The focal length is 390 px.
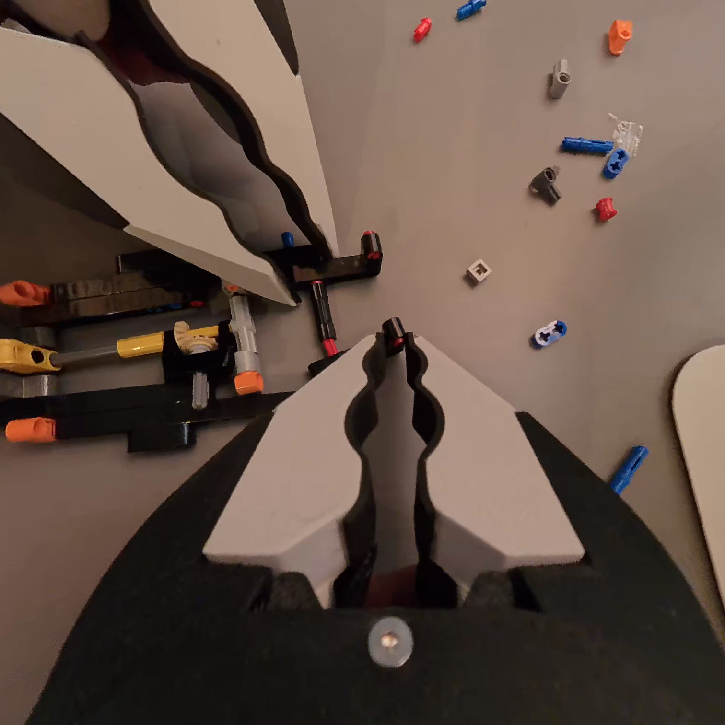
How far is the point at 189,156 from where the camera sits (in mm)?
187

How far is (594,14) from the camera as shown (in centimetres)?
20.5

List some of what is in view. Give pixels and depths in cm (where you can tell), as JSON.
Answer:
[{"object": "black-and-red connector", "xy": [392, 330]}, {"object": "L-shaped black beam", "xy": [344, 265], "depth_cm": 16.7}]

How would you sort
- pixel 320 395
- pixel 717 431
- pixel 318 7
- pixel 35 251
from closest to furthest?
1. pixel 320 395
2. pixel 717 431
3. pixel 35 251
4. pixel 318 7

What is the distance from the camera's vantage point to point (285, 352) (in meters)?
0.165

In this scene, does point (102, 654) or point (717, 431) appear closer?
point (102, 654)

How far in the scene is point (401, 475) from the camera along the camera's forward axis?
153 millimetres

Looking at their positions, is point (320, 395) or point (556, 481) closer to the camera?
point (556, 481)

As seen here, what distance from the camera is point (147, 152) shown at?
0.112m

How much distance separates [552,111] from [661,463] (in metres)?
0.177

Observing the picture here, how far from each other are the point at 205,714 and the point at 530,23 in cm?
29.2

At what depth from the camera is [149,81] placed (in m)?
0.143

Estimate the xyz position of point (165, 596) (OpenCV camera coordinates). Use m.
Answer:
(-0.029, 0.035, 0.059)

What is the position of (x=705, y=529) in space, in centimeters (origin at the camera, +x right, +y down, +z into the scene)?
(13.8, 6.7, 14.1)

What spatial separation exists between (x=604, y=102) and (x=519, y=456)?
0.211 m

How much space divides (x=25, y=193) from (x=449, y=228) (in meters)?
0.185

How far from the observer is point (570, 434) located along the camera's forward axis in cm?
15.5

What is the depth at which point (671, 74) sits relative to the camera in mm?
196
